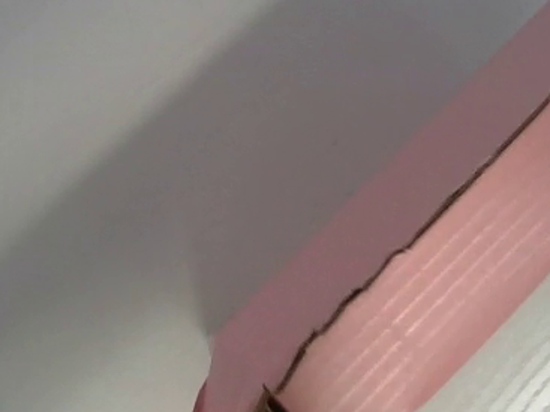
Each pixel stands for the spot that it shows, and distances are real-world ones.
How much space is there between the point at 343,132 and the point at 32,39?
5.58 inches

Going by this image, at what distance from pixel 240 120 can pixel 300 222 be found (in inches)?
1.96

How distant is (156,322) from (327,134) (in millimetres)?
105

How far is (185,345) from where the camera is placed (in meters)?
0.228

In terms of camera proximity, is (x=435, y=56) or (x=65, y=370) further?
(x=435, y=56)

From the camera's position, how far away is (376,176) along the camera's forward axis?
0.809ft

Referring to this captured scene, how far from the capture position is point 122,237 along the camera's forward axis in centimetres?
23.5

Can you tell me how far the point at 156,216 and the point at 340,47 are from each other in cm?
10.7

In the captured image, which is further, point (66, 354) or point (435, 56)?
point (435, 56)

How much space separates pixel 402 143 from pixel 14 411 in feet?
0.625

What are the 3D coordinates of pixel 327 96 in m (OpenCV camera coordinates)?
(0.021, -0.046, 0.254)

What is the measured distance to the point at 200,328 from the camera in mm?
230

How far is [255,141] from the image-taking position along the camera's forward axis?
0.248m

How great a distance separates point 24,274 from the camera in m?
0.229

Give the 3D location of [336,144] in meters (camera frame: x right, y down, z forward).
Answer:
(0.025, -0.025, 0.250)

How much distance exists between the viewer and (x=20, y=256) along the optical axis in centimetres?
23.0

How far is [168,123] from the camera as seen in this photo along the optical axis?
24.7 cm

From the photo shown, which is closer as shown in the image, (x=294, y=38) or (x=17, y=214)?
(x=17, y=214)

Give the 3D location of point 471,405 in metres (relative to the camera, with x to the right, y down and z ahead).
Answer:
(0.074, 0.076, 0.231)

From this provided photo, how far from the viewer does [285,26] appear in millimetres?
260
